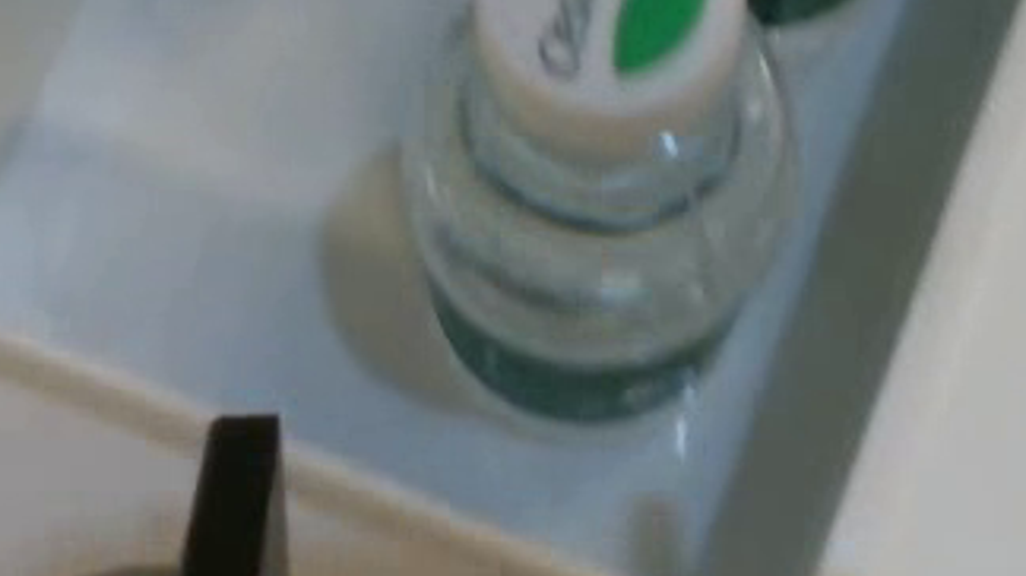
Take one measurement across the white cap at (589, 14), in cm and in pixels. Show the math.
Physical size ≈ 3.2 cm
Edges: (476, 14), (745, 14)
Apparent size = 745 - 476 = 269 px
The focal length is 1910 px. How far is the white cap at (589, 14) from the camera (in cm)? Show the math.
Depth = focal length · physical size / apparent size = 1910 · 3.2 / 269 = 22.7 cm
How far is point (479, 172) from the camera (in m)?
0.260
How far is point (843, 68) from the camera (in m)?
0.413
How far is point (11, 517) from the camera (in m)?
0.414
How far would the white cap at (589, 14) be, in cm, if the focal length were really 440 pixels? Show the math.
Depth = focal length · physical size / apparent size = 440 · 3.2 / 269 = 5.2 cm
